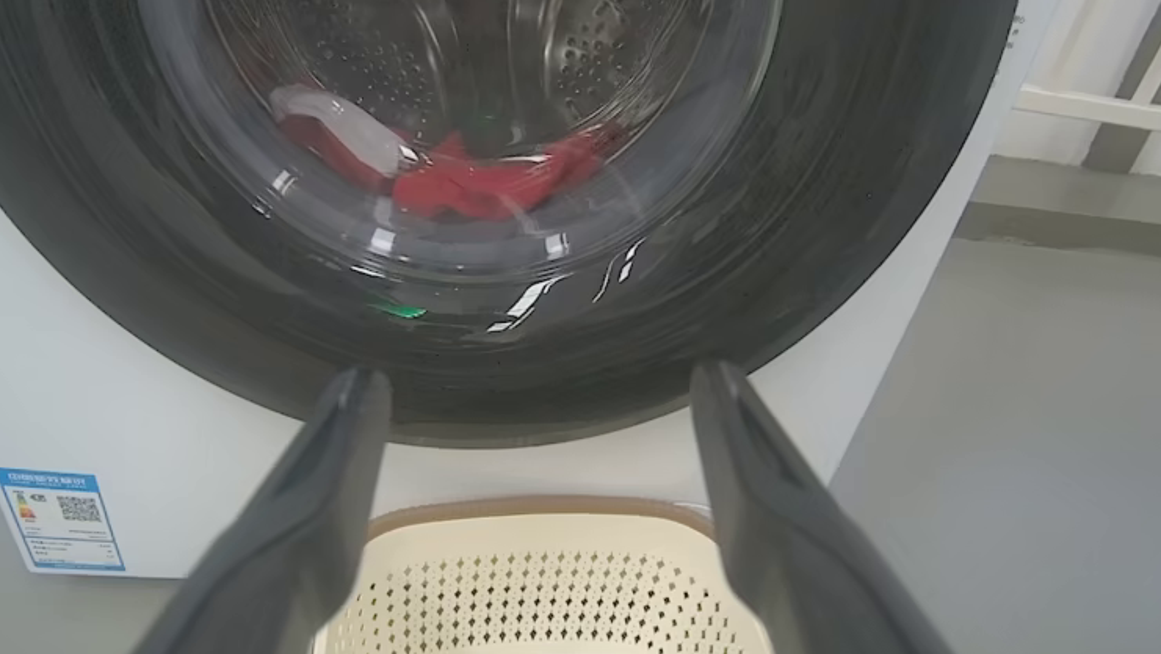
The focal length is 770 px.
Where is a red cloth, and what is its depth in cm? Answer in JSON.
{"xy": [486, 190], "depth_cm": 46.2}
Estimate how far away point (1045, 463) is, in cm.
79.7
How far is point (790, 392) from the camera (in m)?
0.483
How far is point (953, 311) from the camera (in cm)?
103.4
